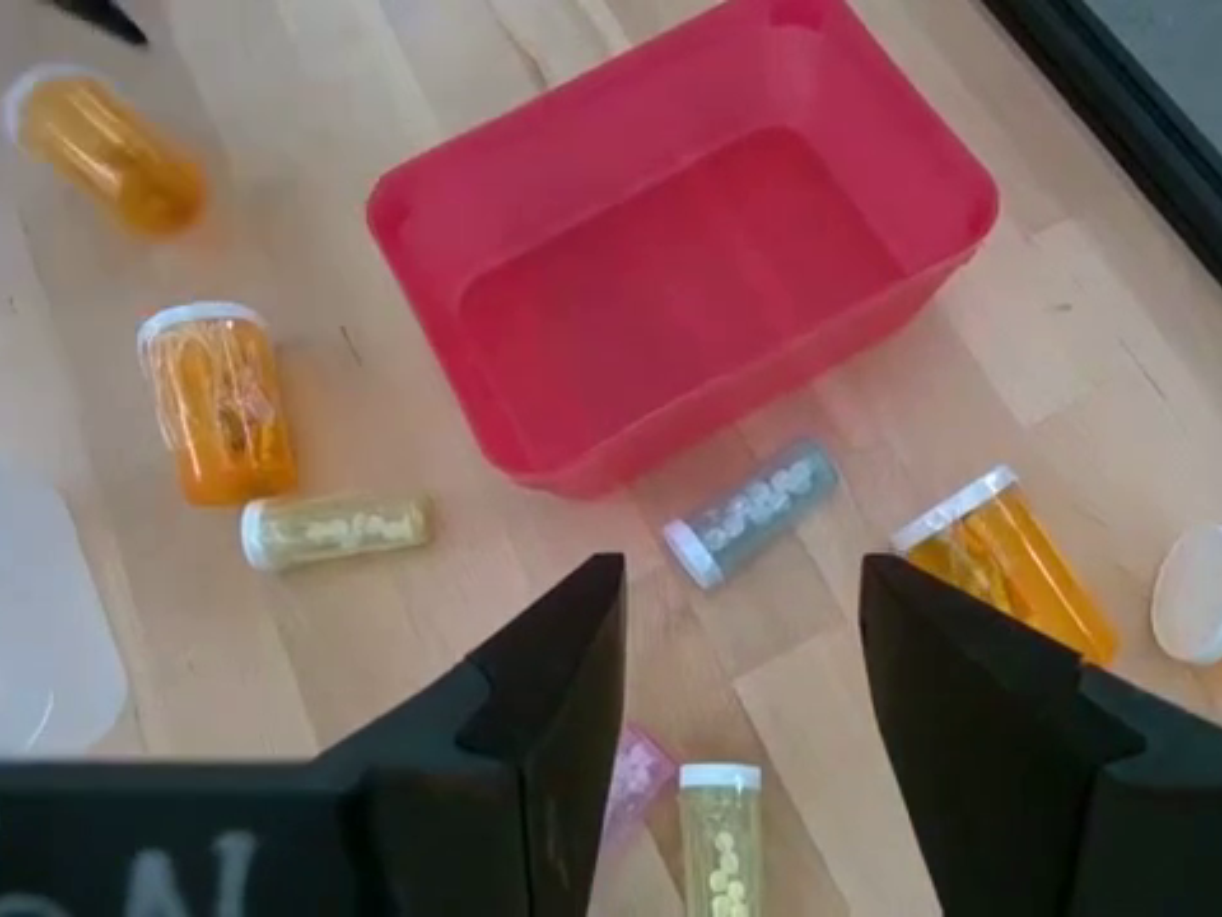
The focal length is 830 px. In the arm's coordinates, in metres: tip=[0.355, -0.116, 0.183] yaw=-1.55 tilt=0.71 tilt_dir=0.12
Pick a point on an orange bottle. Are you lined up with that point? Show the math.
Orange bottle: at (72, 126)
Going straight down, the gripper lands at: (742, 701)
Gap right in the picture ≈ -0.258 m
Gap up in the picture ≈ 0.213 m
Picture right, in the arm's axes = (cos(yaw), sin(yaw)) = (cos(-1.55), sin(-1.55)) = (0.021, -1.000)
Picture up, in the arm's axes = (-sin(yaw), cos(yaw)) = (1.000, 0.021)
Move = gap right * picture right + gap up * picture up = -0.258 * (0.021, -1.000) + 0.213 * (1.000, 0.021) = (0.208, 0.262) m
Goal = tip + move = (0.355, -0.116) + (0.208, 0.262) = (0.563, 0.146) m
Distance to move = sqrt(0.208^2 + 0.262^2) = 0.335 m
Lined up (within 0.02 m)? 0.335 >= 0.02, so no
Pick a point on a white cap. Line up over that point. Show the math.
White cap: at (1205, 594)
Going straight down, the gripper lands at: (742, 701)
Gap right in the picture ≈ 0.153 m
Gap up in the picture ≈ 0.032 m
Picture right, in the arm's axes = (cos(yaw), sin(yaw)) = (cos(-1.55), sin(-1.55)) = (0.021, -1.000)
Picture up, in the arm's axes = (-sin(yaw), cos(yaw)) = (1.000, 0.021)
Move = gap right * picture right + gap up * picture up = 0.153 * (0.021, -1.000) + 0.032 * (1.000, 0.021) = (0.035, -0.152) m
Goal = tip + move = (0.355, -0.116) + (0.035, -0.152) = (0.390, -0.268) m
Distance to move = sqrt(0.035^2 + (-0.152)^2) = 0.156 m
Lined up before moving (within 0.02 m)? 0.156 >= 0.02, so no
